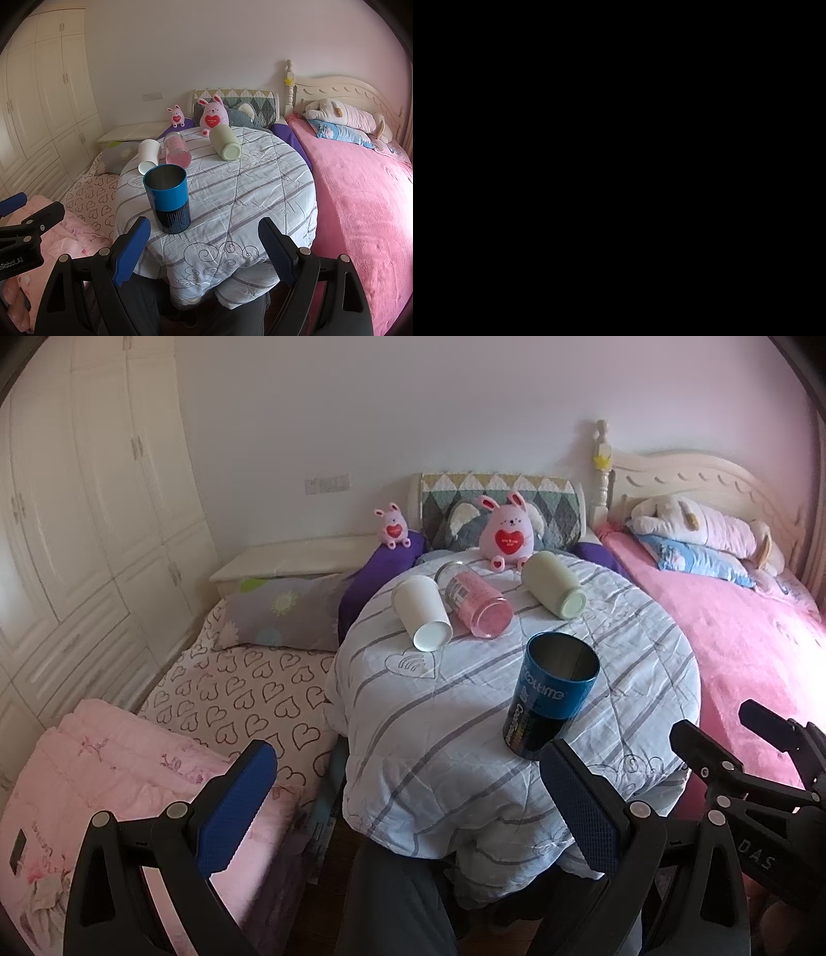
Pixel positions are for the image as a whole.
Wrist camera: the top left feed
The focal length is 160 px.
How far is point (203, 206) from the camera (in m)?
0.321
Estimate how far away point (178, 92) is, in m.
1.393
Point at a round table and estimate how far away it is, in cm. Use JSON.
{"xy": [258, 185], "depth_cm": 34.9}
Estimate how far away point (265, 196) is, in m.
0.321
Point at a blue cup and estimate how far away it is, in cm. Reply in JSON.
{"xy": [167, 198], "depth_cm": 21.7}
